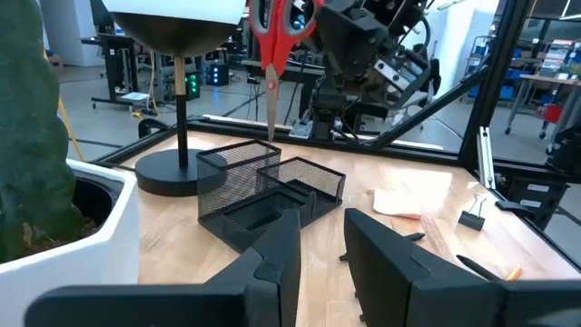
Query: how far should the hand go to the side and up or down to be in front of the red-handled scissors @ (271, 41)
Measure in cm. Say it as you would aloud.
Result: three centimetres to the left / seven centimetres up
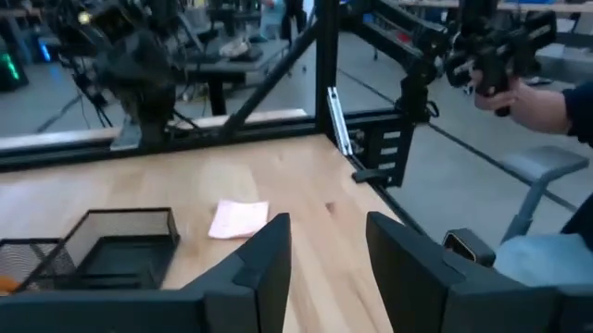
Query: how far should the hand go to the side and up or down to be in front of the organizer @ (124, 252)
Measure in cm. Say it as you would aloud.
Result: twenty-three centimetres to the left / seventeen centimetres down
